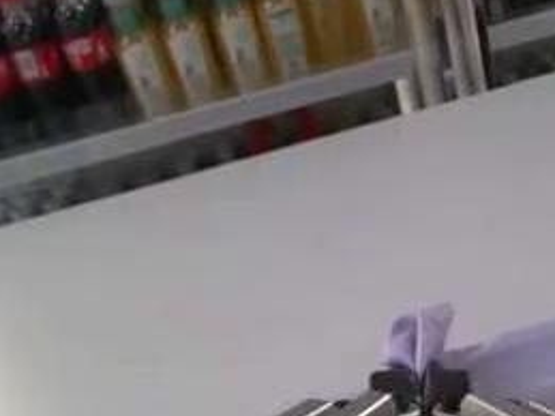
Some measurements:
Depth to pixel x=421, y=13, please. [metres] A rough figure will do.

1.03 m

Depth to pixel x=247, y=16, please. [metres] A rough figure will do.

1.06 m

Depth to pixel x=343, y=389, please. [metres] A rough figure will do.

0.30 m

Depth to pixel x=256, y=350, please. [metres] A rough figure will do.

0.34 m

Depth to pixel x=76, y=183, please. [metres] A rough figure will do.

1.34 m

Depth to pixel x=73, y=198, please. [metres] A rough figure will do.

1.31 m

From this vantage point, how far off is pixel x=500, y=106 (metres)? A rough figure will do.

0.55 m

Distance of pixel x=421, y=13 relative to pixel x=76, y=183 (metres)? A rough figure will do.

0.69 m

